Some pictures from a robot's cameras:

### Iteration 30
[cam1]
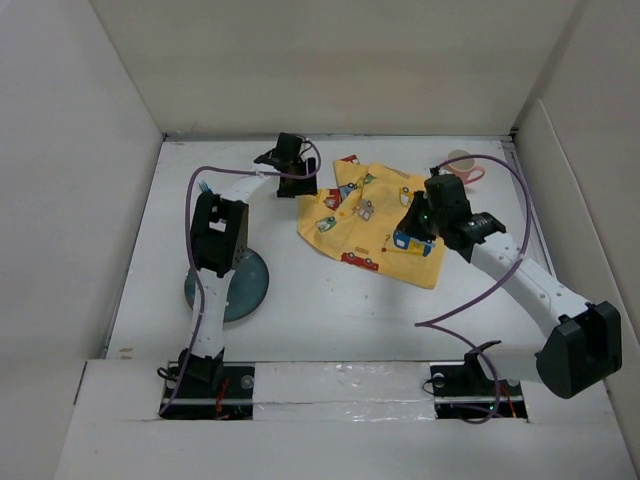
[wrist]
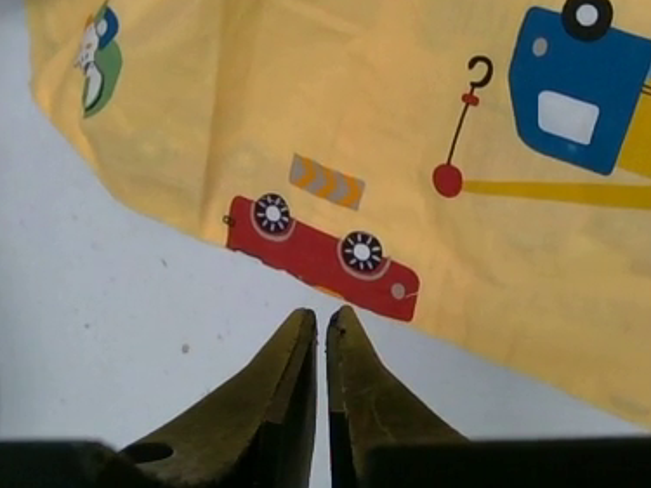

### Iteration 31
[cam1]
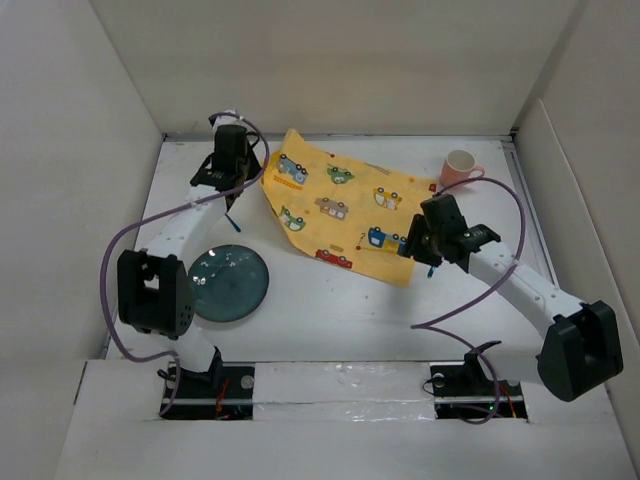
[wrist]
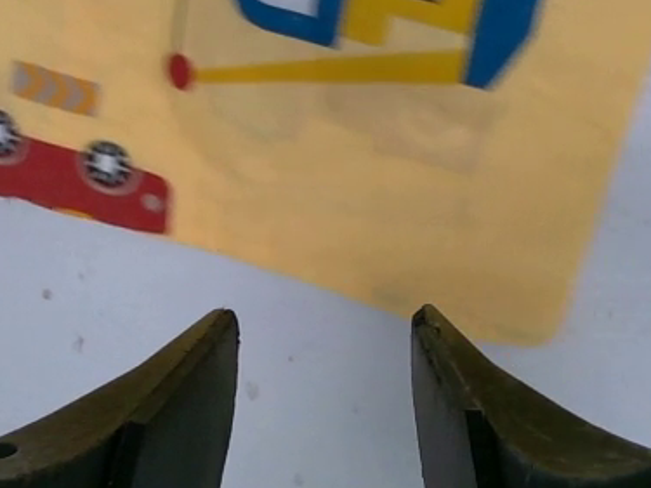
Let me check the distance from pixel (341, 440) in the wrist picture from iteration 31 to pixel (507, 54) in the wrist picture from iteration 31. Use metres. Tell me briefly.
Roughly 0.168 m.
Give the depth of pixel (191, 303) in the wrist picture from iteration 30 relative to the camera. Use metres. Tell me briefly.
Looks like 0.363 m.
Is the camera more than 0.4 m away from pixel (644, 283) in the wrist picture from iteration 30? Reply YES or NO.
NO
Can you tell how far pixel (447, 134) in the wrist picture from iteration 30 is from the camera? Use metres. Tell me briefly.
Estimated at 0.284 m.
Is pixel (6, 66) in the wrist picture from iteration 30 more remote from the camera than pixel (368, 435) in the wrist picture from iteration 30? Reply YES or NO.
YES
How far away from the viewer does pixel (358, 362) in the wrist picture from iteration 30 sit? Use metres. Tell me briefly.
0.109 m, roughly.
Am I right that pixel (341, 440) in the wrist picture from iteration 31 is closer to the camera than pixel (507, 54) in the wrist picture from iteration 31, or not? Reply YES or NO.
NO
